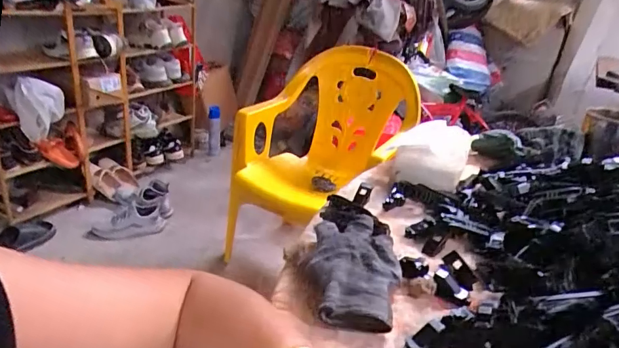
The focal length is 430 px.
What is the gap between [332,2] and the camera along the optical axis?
2.326m

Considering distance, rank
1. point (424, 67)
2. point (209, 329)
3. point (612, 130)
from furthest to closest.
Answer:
point (424, 67) > point (612, 130) > point (209, 329)

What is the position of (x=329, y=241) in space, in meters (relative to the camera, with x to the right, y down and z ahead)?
(0.020, 0.068, 0.433)

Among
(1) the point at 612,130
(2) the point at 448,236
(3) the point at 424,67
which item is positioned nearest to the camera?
(2) the point at 448,236

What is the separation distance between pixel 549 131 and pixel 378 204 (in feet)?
1.269

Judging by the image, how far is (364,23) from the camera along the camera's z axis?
7.541ft

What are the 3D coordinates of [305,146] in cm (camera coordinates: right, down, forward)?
(-2.3, -15.5, 239.9)

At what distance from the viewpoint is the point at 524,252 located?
44.6 centimetres

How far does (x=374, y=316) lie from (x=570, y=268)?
0.180 m

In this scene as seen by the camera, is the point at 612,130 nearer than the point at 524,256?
No

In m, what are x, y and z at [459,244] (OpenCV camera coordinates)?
(0.171, 0.080, 0.492)

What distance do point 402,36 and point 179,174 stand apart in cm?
166.9

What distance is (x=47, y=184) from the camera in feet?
5.363

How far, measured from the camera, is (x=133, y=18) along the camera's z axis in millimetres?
1642

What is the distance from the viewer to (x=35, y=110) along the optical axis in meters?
1.396

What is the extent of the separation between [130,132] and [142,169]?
24.5cm

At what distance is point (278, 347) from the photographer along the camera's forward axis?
0.889 ft

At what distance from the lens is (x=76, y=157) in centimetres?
162.9

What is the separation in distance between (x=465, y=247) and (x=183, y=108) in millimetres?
1872

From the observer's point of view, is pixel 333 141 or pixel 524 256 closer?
pixel 524 256

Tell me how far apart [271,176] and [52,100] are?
2.480ft

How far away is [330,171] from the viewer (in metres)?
1.656

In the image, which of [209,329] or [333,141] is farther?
[333,141]
